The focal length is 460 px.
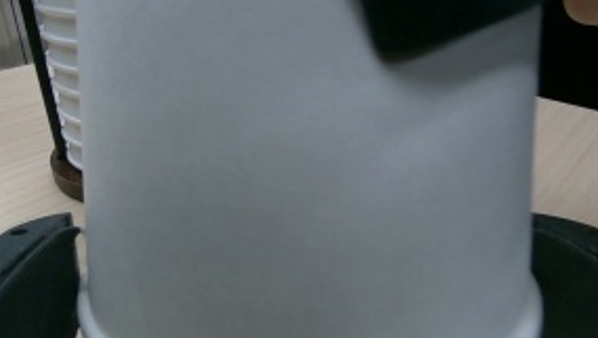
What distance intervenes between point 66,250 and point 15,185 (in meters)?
0.24

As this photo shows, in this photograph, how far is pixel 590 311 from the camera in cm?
7.4

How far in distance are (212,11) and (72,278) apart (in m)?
0.05

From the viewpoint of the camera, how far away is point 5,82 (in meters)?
0.43

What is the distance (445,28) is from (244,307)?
4.0cm

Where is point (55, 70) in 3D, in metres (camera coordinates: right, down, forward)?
(-0.133, -0.054, 0.240)

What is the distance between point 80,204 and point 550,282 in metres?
0.24

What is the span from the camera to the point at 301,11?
0.158 ft

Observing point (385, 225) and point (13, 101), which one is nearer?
point (385, 225)

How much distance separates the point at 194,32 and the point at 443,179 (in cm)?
3.5

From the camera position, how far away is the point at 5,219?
0.24m

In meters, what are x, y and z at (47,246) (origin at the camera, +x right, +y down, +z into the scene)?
(-0.040, 0.012, 0.069)

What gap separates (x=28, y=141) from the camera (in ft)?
1.06

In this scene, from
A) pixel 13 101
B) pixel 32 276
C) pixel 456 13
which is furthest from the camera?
pixel 13 101

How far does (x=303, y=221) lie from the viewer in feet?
0.18

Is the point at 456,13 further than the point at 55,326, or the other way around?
the point at 55,326

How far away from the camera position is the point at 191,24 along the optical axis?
51mm

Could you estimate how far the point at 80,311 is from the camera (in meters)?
0.07

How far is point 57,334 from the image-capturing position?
0.07 m

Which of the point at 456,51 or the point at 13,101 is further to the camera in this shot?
the point at 13,101

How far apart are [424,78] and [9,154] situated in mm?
334

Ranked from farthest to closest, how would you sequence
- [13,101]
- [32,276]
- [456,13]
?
[13,101]
[32,276]
[456,13]

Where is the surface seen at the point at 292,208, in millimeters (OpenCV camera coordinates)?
(-1, 5, 55)
